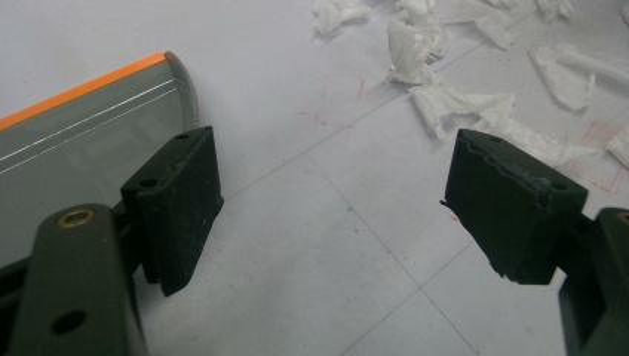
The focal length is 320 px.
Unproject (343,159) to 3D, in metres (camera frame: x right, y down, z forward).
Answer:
(0.017, -0.010, 0.180)

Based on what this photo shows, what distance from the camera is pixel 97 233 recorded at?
0.214 feet

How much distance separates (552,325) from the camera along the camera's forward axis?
5.39 inches

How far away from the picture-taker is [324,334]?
13.7 cm

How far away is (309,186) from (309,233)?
27 millimetres

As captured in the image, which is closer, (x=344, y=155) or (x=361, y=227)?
(x=361, y=227)

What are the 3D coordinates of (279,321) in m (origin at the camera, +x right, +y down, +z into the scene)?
(-0.014, 0.063, 0.139)

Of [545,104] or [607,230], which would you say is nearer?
[607,230]

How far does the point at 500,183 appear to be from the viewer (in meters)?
0.083

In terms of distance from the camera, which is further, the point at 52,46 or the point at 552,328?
the point at 52,46

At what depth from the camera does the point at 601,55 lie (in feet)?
0.700

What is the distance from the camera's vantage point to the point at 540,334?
5.33 inches

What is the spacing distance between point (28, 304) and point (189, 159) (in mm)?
44

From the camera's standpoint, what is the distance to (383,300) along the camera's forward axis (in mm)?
144

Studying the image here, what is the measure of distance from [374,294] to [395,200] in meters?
0.049

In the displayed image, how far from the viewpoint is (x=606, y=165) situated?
17.4 cm

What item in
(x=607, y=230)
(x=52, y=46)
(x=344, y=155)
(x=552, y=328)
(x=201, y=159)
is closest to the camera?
(x=607, y=230)

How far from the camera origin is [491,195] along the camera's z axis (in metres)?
0.087

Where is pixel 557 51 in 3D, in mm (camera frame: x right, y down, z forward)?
(165, -85, 215)

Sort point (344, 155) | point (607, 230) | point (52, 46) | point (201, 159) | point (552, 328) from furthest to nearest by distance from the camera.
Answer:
point (52, 46) → point (344, 155) → point (552, 328) → point (201, 159) → point (607, 230)

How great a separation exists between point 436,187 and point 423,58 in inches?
3.36

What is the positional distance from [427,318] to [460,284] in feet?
0.074

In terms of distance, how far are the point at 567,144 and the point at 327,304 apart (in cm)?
16.1
